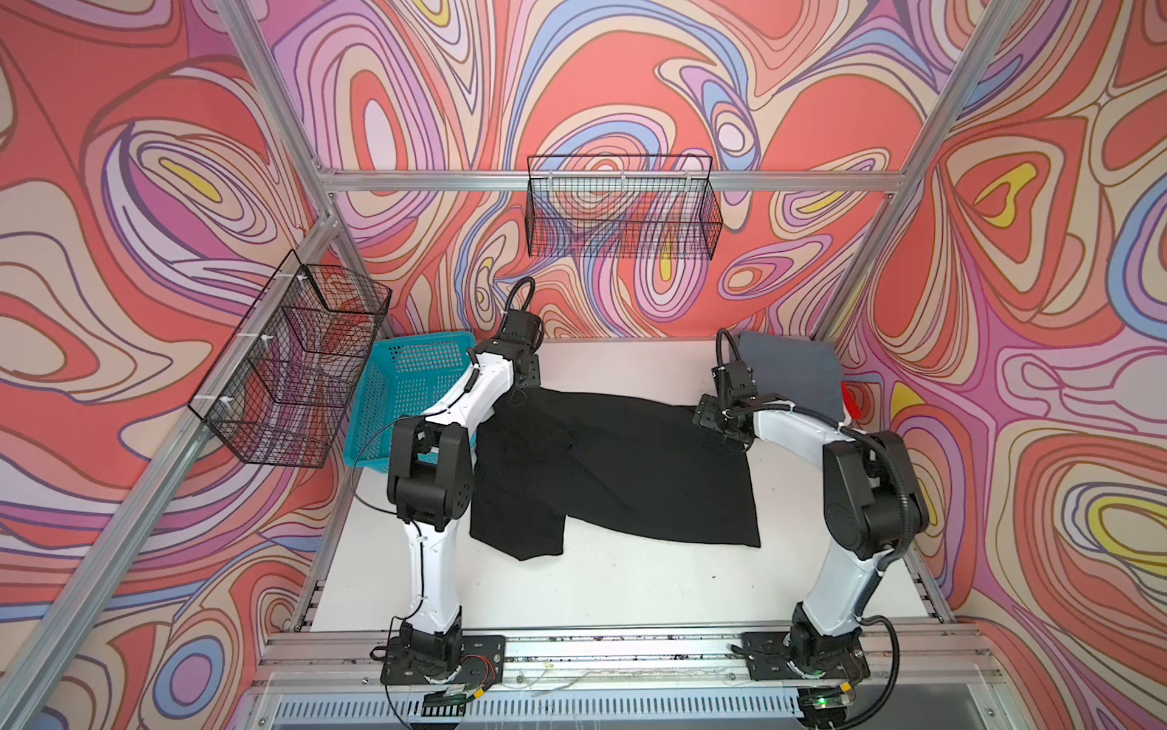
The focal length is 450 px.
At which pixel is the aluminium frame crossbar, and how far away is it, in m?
(330, 182), 0.911 m
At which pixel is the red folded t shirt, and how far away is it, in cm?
(855, 411), 105.8 cm
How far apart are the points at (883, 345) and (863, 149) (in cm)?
42.2
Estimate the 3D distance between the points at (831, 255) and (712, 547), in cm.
76.5
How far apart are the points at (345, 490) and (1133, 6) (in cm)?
148.3
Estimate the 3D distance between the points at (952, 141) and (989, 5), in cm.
19.9
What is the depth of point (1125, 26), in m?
0.563
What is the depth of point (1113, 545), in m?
0.569
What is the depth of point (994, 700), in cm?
71.8
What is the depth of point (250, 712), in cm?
71.0
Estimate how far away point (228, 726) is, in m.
0.679
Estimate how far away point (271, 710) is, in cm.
70.4
